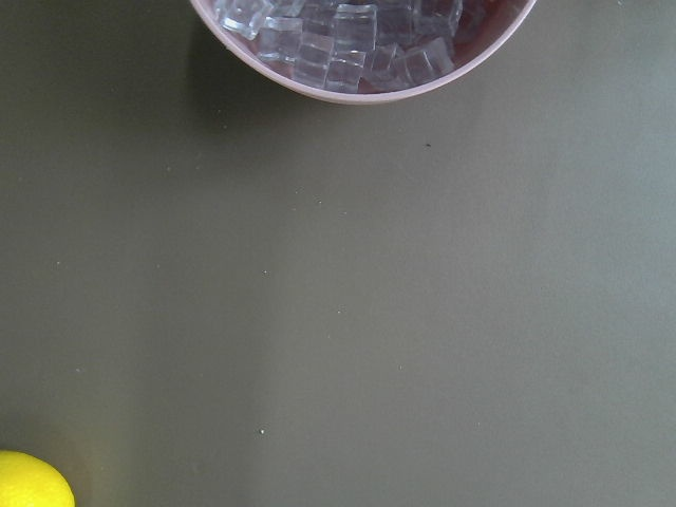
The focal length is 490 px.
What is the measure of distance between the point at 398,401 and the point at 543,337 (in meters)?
0.11

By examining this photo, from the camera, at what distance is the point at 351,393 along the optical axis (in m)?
0.35

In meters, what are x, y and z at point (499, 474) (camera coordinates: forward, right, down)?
(0.356, 0.117, 0.163)

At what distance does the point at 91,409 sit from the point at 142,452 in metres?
0.05

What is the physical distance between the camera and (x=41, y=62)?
0.34 meters

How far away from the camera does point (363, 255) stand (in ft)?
1.14

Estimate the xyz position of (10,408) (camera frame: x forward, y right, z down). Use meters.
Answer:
(0.352, -0.238, 0.113)

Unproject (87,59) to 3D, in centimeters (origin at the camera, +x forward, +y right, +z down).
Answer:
(33.8, -17.5, -13.4)

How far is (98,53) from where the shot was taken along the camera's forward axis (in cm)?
33.8

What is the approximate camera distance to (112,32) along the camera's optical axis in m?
0.34

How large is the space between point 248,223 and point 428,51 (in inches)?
6.43

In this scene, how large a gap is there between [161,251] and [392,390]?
0.19 metres

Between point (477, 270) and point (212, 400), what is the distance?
212 millimetres

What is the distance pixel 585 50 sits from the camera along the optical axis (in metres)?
0.34

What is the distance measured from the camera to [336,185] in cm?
34.4

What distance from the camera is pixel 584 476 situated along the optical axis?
1.170 feet

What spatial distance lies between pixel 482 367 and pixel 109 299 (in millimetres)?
271

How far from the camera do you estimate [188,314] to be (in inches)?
13.73
